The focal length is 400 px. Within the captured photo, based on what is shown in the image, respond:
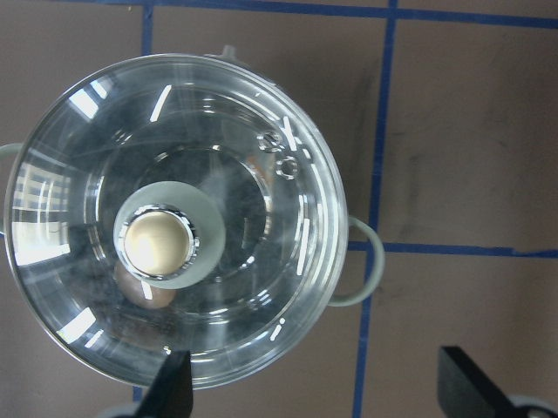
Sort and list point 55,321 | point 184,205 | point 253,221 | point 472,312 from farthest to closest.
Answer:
point 472,312 > point 253,221 > point 55,321 > point 184,205

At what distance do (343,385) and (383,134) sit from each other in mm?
271

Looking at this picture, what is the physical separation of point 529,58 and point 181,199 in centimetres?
37.9

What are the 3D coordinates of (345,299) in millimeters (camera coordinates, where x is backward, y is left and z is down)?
(-354, -54, 82)

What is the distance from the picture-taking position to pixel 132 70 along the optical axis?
0.271 m

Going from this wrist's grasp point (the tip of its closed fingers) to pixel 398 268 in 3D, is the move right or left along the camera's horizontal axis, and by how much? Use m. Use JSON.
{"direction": "right", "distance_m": 0.110}

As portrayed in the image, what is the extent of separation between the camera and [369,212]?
417mm

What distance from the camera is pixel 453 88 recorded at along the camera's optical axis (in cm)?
40.6

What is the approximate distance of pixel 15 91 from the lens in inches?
15.71

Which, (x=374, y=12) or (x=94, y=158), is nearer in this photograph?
(x=94, y=158)

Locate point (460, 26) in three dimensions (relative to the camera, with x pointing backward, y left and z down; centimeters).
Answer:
(-40.0, -17.6, -17.9)

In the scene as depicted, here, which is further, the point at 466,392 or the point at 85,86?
the point at 85,86

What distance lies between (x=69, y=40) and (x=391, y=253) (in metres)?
0.389

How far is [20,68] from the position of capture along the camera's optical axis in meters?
0.397

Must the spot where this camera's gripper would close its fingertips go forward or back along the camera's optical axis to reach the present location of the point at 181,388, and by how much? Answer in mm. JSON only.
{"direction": "back", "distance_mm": 28}

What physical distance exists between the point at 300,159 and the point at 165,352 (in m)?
0.181

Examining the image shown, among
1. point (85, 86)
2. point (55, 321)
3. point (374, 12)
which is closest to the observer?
point (85, 86)

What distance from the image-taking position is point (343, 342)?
1.414 ft

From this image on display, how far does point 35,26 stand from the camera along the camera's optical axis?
0.393 metres

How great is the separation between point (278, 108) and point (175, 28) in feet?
0.618

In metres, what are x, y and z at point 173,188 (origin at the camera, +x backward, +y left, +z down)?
(-0.244, 0.067, -0.011)

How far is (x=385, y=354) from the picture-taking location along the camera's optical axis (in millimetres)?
433

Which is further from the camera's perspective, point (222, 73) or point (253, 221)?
point (253, 221)

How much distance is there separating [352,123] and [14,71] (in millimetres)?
341

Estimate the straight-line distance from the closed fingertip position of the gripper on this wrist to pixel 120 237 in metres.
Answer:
0.123

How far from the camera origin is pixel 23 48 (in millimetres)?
395

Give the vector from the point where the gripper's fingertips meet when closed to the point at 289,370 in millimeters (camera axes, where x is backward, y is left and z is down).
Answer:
(-274, 6, 117)
